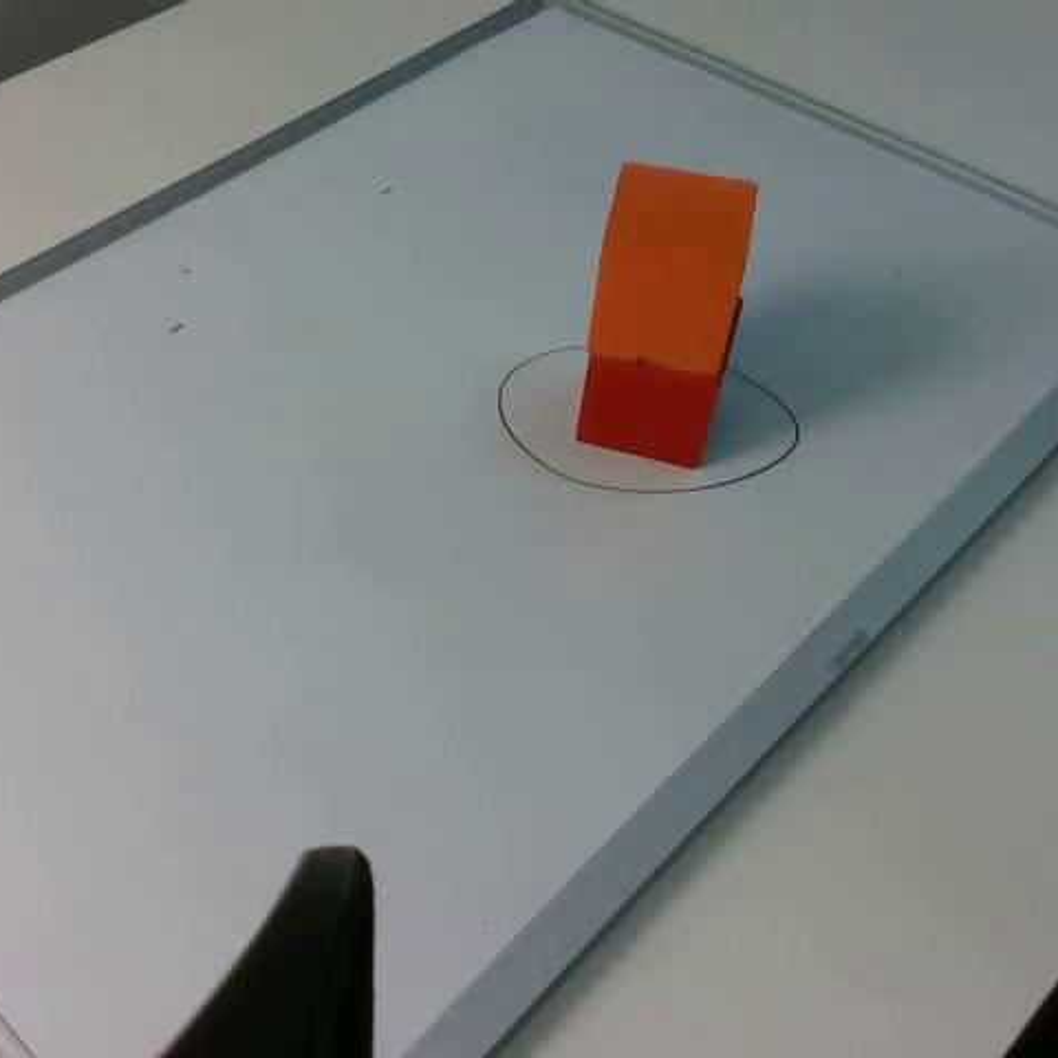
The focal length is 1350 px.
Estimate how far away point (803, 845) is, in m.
0.43
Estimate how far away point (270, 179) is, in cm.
67.2
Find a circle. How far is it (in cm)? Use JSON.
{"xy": [757, 430], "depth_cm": 55.0}
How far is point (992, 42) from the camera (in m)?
0.77
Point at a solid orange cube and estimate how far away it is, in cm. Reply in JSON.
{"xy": [668, 303], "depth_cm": 48.0}
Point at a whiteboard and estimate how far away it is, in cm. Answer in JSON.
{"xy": [177, 578], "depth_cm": 49.8}
